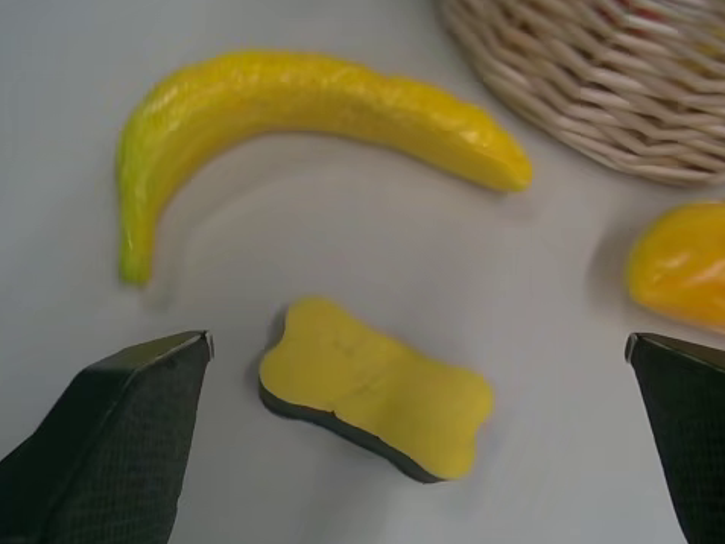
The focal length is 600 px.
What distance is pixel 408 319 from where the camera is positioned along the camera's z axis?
0.211m

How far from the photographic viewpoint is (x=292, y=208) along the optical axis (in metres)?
0.222

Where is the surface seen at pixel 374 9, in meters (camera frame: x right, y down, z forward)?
(0.005, -0.112, 0.261)

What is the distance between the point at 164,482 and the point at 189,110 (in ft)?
0.444

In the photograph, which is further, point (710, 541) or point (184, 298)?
point (184, 298)

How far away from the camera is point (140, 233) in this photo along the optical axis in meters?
0.182

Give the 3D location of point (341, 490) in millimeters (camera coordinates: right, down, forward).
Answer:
(-7, 69, 185)

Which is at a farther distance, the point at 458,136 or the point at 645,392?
the point at 458,136

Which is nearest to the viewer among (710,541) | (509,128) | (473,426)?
(710,541)

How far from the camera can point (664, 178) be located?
0.791 feet

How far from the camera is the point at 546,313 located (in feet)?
0.737

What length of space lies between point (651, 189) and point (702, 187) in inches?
1.00

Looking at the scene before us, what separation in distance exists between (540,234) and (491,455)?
90 mm

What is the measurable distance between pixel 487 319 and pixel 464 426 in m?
0.052

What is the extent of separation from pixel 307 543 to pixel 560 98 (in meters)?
0.183

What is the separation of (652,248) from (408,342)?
0.307 feet

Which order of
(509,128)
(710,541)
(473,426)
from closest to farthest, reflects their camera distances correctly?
(710,541) < (473,426) < (509,128)

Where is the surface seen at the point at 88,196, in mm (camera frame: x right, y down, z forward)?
(-91, -25, 203)

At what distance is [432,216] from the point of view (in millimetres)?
230

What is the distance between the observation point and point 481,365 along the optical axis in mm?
211

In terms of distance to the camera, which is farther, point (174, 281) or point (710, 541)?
point (174, 281)

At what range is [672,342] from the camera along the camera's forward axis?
93 mm

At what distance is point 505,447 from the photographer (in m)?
0.199
